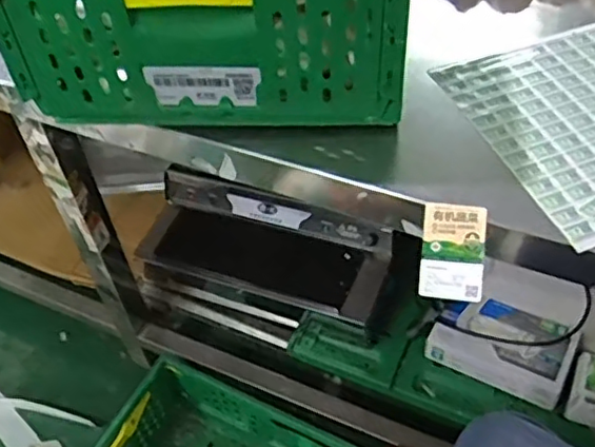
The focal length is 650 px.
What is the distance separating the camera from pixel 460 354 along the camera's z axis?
109.9cm

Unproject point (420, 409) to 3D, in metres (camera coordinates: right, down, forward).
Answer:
(0.207, 0.314, 1.099)

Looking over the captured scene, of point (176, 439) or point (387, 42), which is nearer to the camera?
point (387, 42)

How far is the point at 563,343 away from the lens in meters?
1.055

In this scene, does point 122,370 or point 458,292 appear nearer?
point 458,292

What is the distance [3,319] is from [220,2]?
3.839 feet

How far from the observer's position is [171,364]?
3.847 feet

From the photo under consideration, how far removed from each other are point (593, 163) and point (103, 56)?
1.583ft

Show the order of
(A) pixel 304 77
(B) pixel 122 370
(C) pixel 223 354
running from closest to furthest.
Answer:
(A) pixel 304 77
(C) pixel 223 354
(B) pixel 122 370

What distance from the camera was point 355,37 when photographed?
2.007 ft

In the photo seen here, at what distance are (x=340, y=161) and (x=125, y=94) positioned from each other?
23.0 cm

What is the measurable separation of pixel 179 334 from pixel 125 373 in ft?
0.785

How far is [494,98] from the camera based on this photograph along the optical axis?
705 millimetres

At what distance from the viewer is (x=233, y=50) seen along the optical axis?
0.631 meters

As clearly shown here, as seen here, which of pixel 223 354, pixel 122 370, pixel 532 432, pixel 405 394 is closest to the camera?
pixel 532 432

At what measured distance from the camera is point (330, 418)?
1122 millimetres

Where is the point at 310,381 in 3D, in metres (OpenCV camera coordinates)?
(0.022, 0.283, 1.166)

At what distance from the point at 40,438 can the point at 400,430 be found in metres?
0.732

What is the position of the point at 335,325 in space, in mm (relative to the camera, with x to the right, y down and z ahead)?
(68, 185, 1185)

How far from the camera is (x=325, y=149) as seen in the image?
676mm

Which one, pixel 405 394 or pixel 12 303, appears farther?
pixel 12 303

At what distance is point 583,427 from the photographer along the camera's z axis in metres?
1.041

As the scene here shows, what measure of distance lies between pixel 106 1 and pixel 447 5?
443 millimetres
